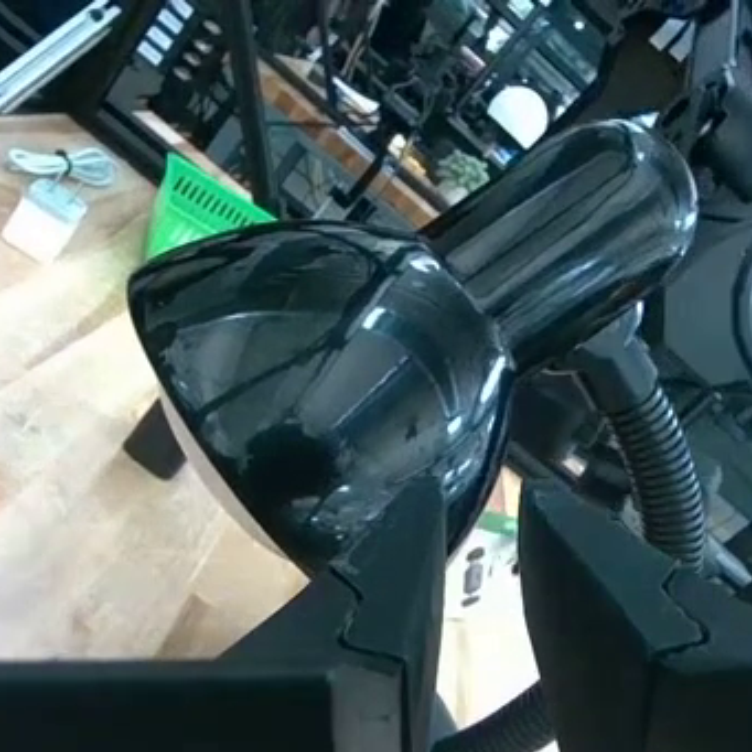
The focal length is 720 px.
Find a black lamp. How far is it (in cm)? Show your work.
Position in the image: (345, 338)
Edges: (178, 439), (634, 301)
Size in pixels = √((634 − 178)² + (439 − 301)²) = 476 px
True size ≈ 13.5 cm
Distance = focal length × true size / size in pixels = 720 × 13.5 / 476 = 20.4 cm
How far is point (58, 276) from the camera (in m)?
0.45
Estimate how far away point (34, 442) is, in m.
0.34
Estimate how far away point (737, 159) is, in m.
0.34
